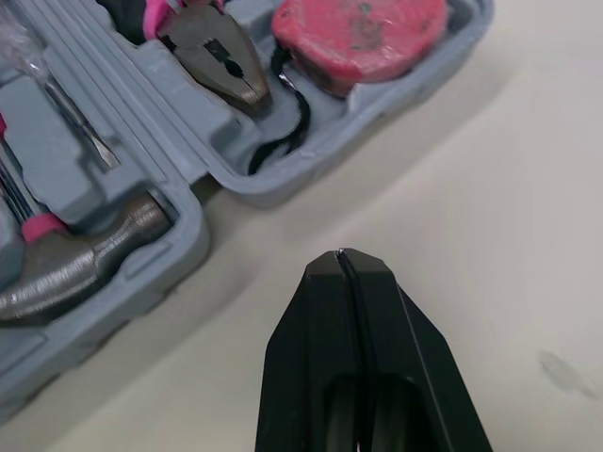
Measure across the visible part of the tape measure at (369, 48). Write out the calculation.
True size ≈ 5.3 cm
Edge pixels: (285, 48), (431, 48)
Apparent size = 431 - 285 = 146 px
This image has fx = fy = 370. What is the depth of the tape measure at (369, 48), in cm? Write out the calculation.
Depth = focal length × true size / apparent size = 370 × 5.3 / 146 = 13.4 cm
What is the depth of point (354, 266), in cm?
7.9
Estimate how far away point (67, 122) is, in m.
0.14
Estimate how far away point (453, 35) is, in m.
0.13
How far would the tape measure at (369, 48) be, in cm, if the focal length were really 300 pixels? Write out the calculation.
Depth = focal length × true size / apparent size = 300 × 5.3 / 146 = 10.9 cm
